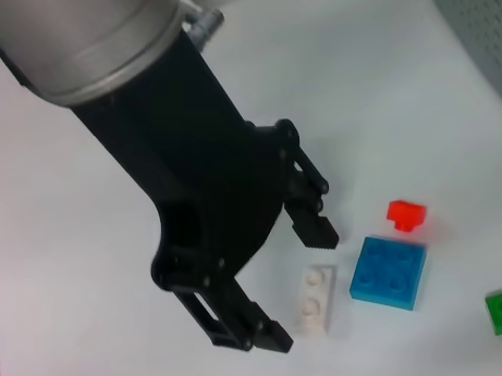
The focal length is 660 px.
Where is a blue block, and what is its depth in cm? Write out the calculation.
Position in the image: (390, 265)
Edge pixels: (356, 265), (419, 278)
Size in the image = √((419 − 356)² + (278 − 265)²) = 64 px
True size ≈ 3.1 cm
Distance from the camera = focal length × true size / size in the image = 660 × 3.1 / 64 = 32.0 cm
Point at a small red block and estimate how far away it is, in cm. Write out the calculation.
Position in the image: (407, 214)
Edge pixels: (387, 211), (423, 221)
Size in the image = √((423 − 387)² + (221 − 211)²) = 37 px
True size ≈ 1.9 cm
Distance from the camera = focal length × true size / size in the image = 660 × 1.9 / 37 = 33.9 cm
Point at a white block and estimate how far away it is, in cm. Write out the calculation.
Position in the image: (317, 278)
Edge pixels: (311, 334), (320, 265)
Size in the image = √((320 − 311)² + (334 − 265)²) = 70 px
True size ≈ 3.6 cm
Distance from the camera = focal length × true size / size in the image = 660 × 3.6 / 70 = 33.9 cm
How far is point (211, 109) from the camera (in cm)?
23.3
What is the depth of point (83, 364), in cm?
34.8
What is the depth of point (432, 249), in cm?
33.2
